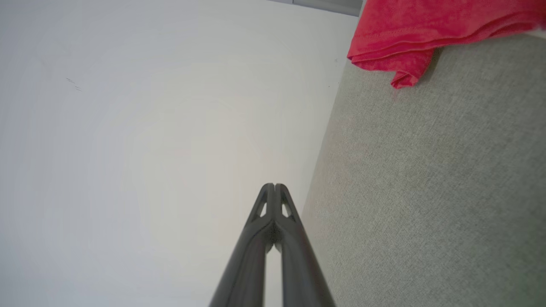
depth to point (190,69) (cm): 54.3
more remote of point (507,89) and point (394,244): point (394,244)
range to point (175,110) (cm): 56.3
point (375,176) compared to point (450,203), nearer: point (450,203)
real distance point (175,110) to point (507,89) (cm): 61.1
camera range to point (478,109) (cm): 12.3
